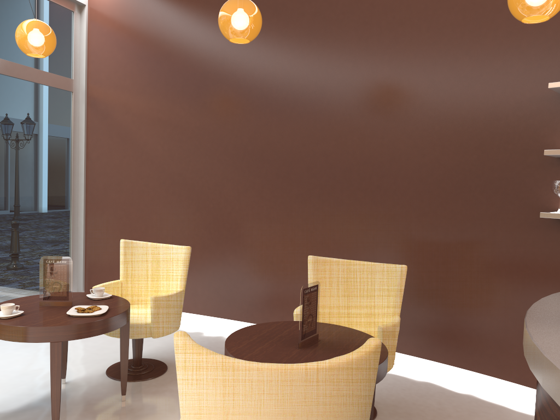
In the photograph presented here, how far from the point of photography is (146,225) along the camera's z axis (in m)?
5.42

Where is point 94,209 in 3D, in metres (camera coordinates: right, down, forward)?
(-2.16, -0.01, 5.66)

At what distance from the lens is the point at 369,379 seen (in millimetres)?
1649

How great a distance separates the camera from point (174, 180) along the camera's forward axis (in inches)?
207

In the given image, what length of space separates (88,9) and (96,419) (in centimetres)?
452

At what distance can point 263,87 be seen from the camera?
4816 mm

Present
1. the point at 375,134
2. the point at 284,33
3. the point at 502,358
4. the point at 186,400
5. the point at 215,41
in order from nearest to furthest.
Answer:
the point at 186,400 < the point at 502,358 < the point at 375,134 < the point at 284,33 < the point at 215,41

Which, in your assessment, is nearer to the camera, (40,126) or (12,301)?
(12,301)

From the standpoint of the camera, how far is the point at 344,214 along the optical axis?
4476 millimetres

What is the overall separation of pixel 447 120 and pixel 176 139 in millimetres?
2799

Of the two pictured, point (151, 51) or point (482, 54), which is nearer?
point (482, 54)

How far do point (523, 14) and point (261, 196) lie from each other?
2839 millimetres

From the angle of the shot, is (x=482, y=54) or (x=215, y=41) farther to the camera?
(x=215, y=41)

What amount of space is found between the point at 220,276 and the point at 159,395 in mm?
1757

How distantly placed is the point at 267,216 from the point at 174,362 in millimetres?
1630

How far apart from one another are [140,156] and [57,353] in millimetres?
2979

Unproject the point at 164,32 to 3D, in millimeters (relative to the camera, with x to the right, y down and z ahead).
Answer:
(-1250, -1918, 5241)

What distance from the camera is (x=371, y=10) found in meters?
4.29

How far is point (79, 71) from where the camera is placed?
5.60m

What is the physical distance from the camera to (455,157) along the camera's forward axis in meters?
3.91

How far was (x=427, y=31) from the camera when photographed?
402 cm

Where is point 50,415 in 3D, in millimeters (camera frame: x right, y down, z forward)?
(-1483, 1325, 3128)

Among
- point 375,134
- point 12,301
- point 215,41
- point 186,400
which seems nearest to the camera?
point 186,400
